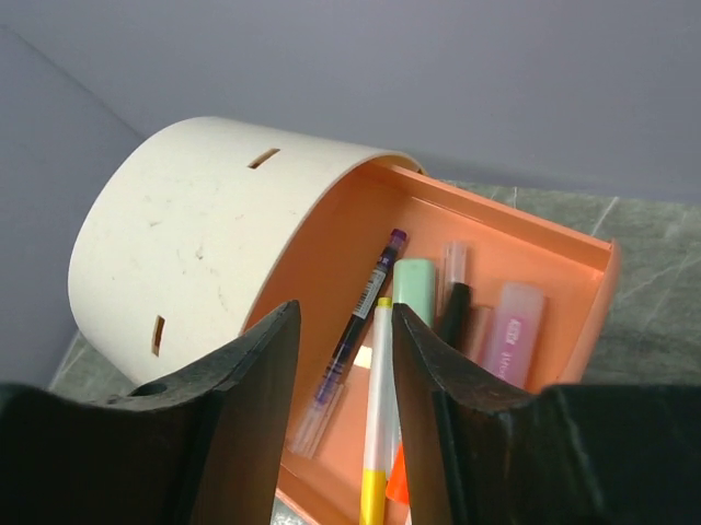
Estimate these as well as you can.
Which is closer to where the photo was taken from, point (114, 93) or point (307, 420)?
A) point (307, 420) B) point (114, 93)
A
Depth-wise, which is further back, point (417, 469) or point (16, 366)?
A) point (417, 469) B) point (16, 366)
B
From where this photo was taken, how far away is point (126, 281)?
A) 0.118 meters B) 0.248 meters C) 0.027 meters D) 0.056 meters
B
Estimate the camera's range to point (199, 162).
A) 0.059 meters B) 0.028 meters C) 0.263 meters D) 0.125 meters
C
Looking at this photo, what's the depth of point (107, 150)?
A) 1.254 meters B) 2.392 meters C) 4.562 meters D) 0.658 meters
D
